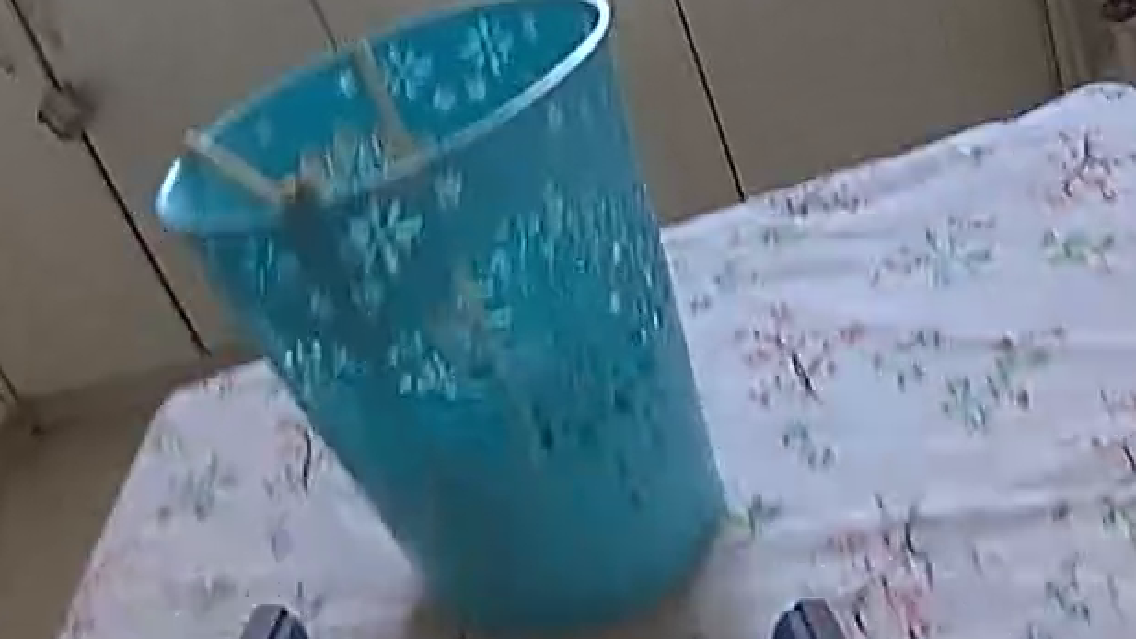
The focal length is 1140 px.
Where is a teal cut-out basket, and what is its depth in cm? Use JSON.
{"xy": [426, 225], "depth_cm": 24.6}
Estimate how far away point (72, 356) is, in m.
1.51
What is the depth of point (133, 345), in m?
1.49
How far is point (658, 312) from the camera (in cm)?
30.4
